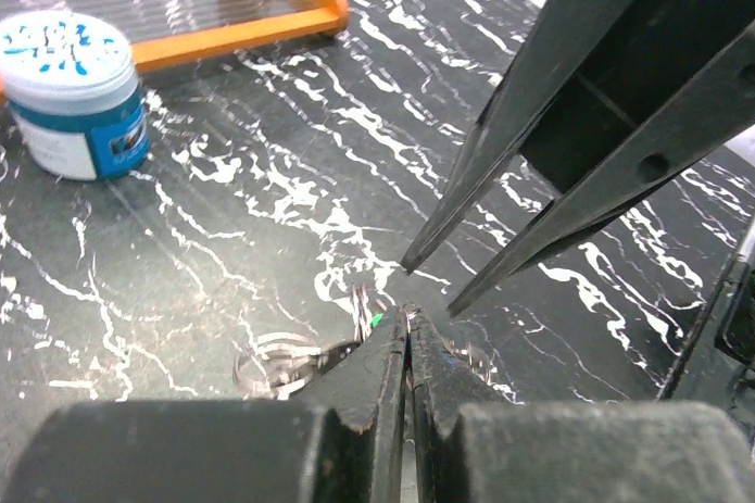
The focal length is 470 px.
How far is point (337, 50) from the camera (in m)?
0.438
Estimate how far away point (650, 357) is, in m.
0.343
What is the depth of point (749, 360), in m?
0.366
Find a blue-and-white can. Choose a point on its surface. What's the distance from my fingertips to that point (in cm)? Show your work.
Where the fingertips would meet: at (407, 321), depth ≈ 14.9 cm
Blue-and-white can: at (60, 54), depth ≈ 24.0 cm
Ahead = object depth - fingertip depth = 24.0 - 14.9 = 9.1 cm
Right of the fingertips ≈ -18.2 cm
Down from the fingertips ≈ -12.7 cm
Total distance = √(ahead² + right² + down²) = √(9.1² + (-18.2)² + (-12.7)²) = 24.0 cm
